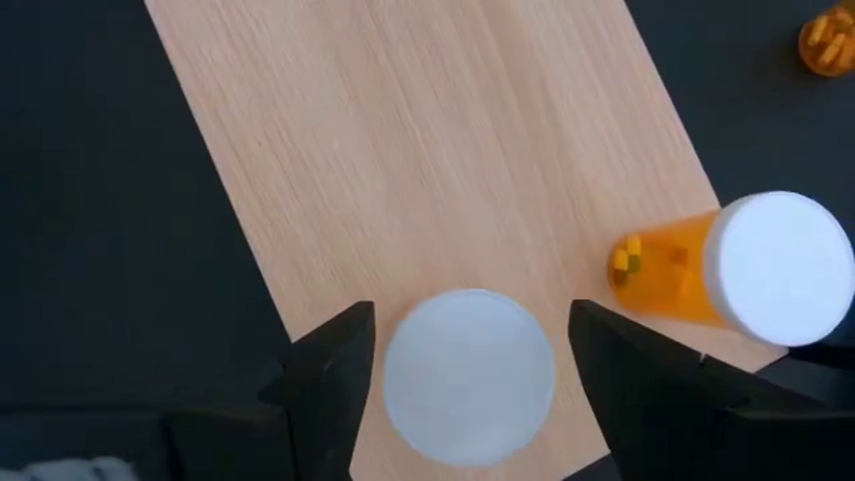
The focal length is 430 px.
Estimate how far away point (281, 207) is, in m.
0.17
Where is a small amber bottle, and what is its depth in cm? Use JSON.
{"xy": [826, 38], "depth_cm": 25.1}
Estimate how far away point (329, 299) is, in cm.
17.0
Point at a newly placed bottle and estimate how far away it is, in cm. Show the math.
Position in the image: (743, 267)
Opposite edges: (721, 326), (750, 195)
Size in pixels = √((750 − 721)² + (326 − 195)²) = 134 px
Real size ≈ 4.0 cm
Depth = focal length × real size / size in pixels = 430 × 4.0 / 134 = 12.8 cm
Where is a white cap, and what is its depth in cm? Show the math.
Position in the image: (779, 261)
Opposite edges: (779, 191), (779, 344)
Size in pixels = 344 − 191 = 153 px
Real size ≈ 4.4 cm
Depth = focal length × real size / size in pixels = 430 × 4.4 / 153 = 12.4 cm
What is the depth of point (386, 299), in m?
0.17
